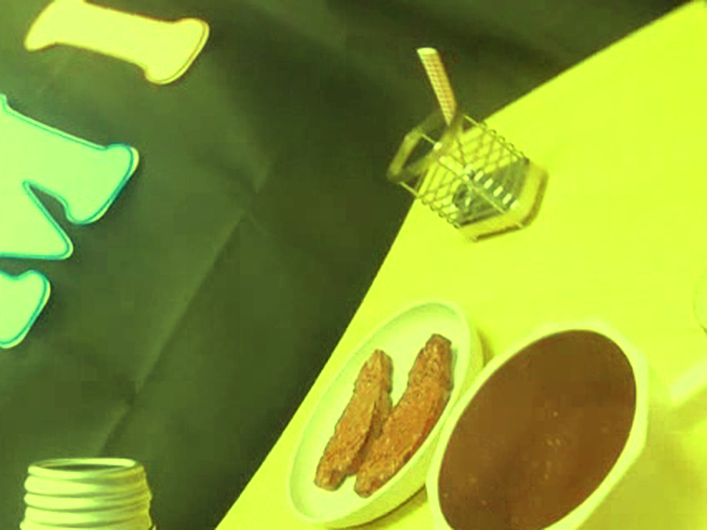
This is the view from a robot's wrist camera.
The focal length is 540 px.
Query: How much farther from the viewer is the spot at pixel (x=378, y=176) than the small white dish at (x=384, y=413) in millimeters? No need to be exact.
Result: 355 millimetres.
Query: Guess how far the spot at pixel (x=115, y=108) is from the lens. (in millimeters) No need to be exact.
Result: 675 millimetres.
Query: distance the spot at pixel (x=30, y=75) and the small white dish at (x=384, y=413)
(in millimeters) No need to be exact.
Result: 686 millimetres.
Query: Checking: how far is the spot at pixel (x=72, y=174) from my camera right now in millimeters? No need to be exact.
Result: 623 millimetres.
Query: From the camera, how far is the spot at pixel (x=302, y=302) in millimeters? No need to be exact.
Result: 674 millimetres.
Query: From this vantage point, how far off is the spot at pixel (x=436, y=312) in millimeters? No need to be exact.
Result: 438 millimetres.
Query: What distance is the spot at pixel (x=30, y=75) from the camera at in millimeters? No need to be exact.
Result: 654 millimetres.
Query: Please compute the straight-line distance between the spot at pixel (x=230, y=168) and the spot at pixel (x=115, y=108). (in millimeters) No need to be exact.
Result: 184 millimetres.
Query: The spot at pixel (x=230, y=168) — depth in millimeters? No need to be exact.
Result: 699 millimetres.
